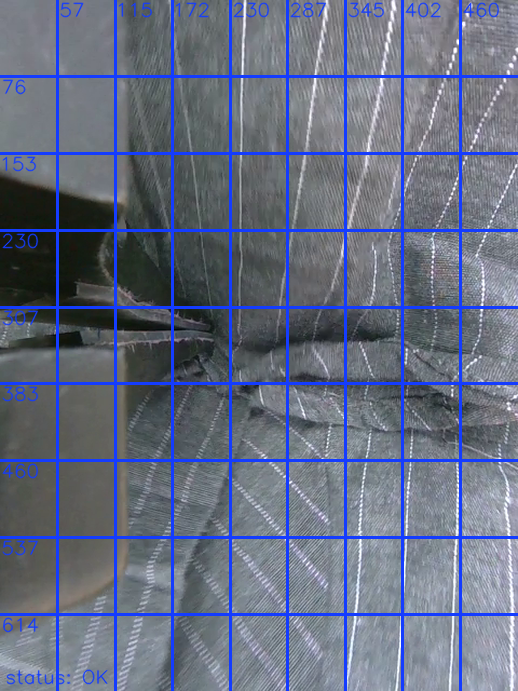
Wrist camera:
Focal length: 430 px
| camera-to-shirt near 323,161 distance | 92 mm. |
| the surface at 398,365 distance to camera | 122 mm. |
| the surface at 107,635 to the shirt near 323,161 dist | 120 mm. |
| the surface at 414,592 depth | 106 mm. |
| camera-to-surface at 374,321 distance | 124 mm. |
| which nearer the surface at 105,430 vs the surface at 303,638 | The surface at 105,430. |
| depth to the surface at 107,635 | 101 mm. |
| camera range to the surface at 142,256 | 88 mm. |
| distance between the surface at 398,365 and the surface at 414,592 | 58 mm. |
